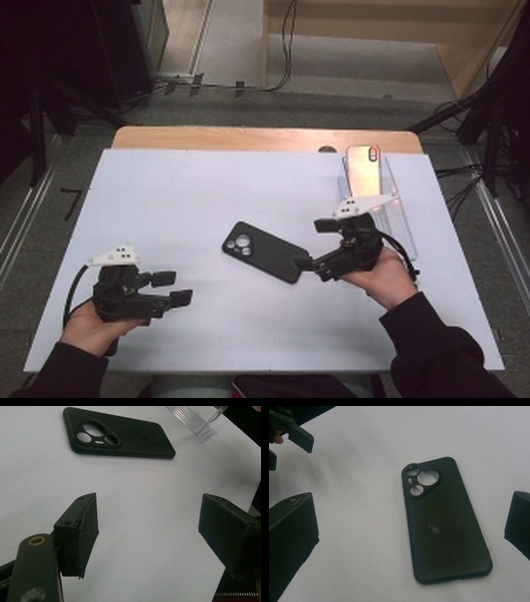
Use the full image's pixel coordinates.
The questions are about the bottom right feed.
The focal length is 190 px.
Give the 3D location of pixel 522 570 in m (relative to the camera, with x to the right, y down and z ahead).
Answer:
(0.116, 0.063, 0.181)

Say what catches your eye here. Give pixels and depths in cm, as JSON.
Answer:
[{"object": "case", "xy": [444, 524], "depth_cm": 21.5}]

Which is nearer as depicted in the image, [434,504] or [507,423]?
[434,504]

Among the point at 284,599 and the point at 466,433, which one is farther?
the point at 466,433

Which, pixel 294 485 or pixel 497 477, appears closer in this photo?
pixel 497 477

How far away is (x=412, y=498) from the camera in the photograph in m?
0.243

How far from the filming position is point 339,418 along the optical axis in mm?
428

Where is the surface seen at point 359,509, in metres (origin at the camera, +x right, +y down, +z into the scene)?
(-0.057, 0.007, 0.270)

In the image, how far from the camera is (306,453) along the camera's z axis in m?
0.385

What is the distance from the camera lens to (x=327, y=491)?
30.7 cm

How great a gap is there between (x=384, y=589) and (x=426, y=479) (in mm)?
146

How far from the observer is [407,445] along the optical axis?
0.321 meters

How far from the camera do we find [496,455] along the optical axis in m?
0.264

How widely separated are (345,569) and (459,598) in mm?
129

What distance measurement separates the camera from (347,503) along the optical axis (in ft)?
0.922

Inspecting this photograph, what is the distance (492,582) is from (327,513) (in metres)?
0.226

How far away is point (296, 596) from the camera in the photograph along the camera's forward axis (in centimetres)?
22.1

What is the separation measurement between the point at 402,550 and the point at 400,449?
0.569 feet
